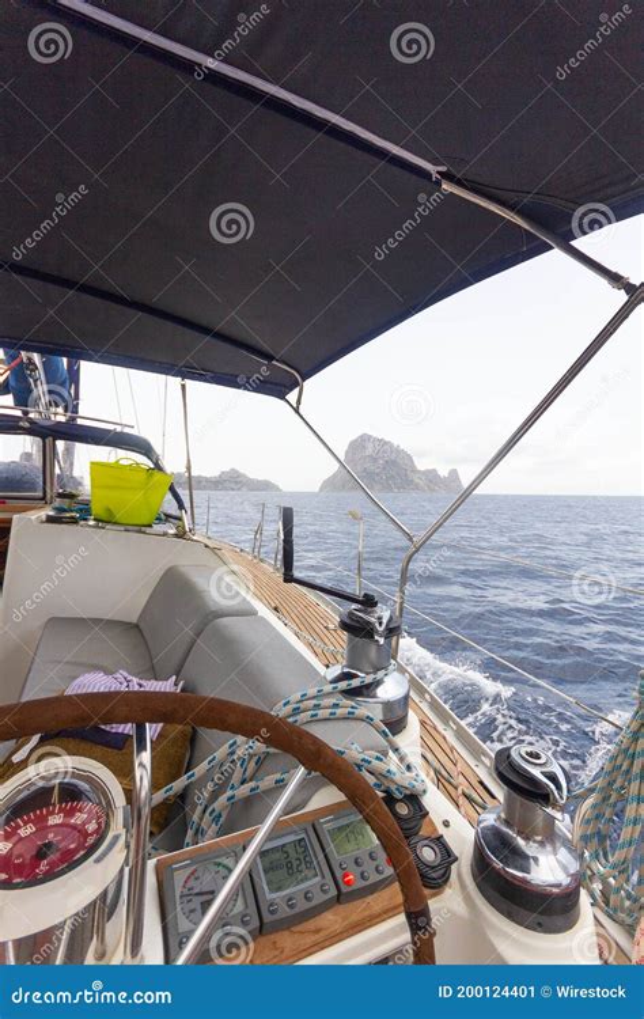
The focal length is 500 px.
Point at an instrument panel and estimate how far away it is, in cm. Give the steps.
Location: (275, 882)
Edge pixels: (163, 917), (381, 847)
Apparent size = sqrt((381 - 163)^2 + (917 - 847)^2) = 229 px
Physical size: about 35.4 cm
Distance from the camera = focal length * physical size / apparent size = 500 * 35.4 / 229 = 77.3 cm
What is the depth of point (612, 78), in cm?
86.1
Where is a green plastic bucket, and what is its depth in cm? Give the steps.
Location: (127, 492)
Edge pixels: (91, 488), (165, 496)
Apparent size = sqrt((165 - 91)^2 + (496 - 488)^2) = 74 px
Physical size: about 37.8 cm
Distance from the camera = focal length * physical size / apparent size = 500 * 37.8 / 74 = 255.4 cm
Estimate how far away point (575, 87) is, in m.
0.889
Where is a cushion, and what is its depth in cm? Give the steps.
Location: (84, 654)
Edge pixels: (29, 670), (144, 640)
Apparent size = sqrt((144 - 29)^2 + (670 - 640)^2) = 119 px
Physical size: about 49.8 cm
Distance from the camera = focal length * physical size / apparent size = 500 * 49.8 / 119 = 209.2 cm
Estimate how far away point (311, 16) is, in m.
0.856
